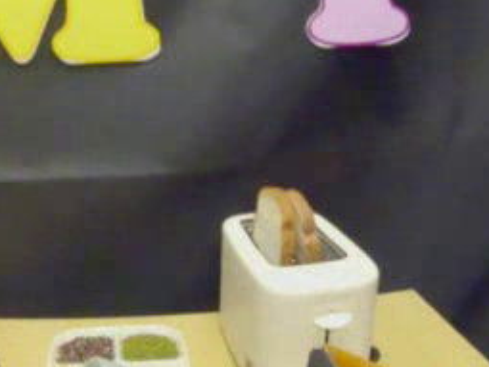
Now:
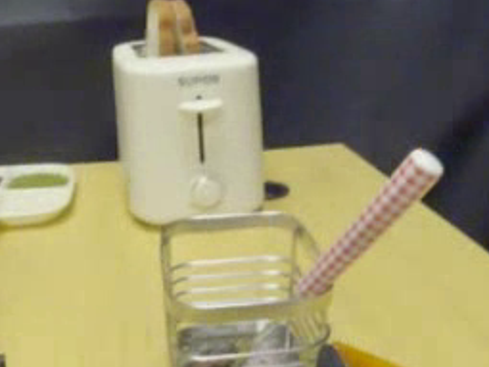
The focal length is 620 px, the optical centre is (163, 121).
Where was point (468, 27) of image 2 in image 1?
out of view
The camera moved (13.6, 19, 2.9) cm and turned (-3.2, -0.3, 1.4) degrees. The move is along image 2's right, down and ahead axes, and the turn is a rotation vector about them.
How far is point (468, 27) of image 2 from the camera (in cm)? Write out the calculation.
Same point in image 1: out of view, so can't triangulate
Depth ≈ 88.0 cm
